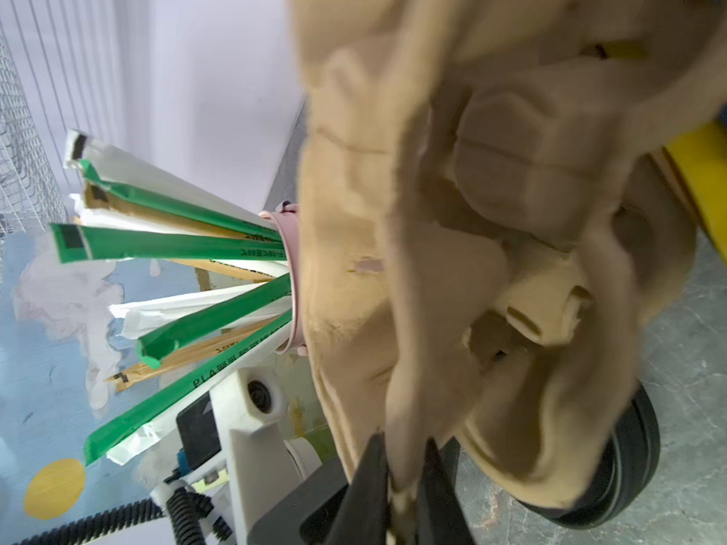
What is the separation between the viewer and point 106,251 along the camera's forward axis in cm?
13.5

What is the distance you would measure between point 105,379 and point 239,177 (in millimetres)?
410

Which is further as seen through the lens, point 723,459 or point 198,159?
point 198,159

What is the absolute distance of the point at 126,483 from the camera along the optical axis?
254 millimetres

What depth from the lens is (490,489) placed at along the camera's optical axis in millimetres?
249

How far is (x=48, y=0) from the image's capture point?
0.333m

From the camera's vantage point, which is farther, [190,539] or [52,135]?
[52,135]

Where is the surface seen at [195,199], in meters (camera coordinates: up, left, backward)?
(0.034, 0.081, -0.180)

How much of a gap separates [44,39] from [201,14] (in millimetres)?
146

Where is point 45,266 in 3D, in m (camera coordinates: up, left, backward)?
(0.006, 0.243, -0.300)

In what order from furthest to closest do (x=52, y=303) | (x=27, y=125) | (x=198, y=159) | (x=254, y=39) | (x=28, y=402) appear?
(x=198, y=159) → (x=27, y=125) → (x=254, y=39) → (x=52, y=303) → (x=28, y=402)

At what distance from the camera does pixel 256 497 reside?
18.1 cm

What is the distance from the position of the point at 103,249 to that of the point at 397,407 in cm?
11.8

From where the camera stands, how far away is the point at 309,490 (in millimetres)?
137

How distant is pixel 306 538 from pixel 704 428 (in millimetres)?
165

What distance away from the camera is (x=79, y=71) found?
396mm

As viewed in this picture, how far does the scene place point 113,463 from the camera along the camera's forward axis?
0.843 feet
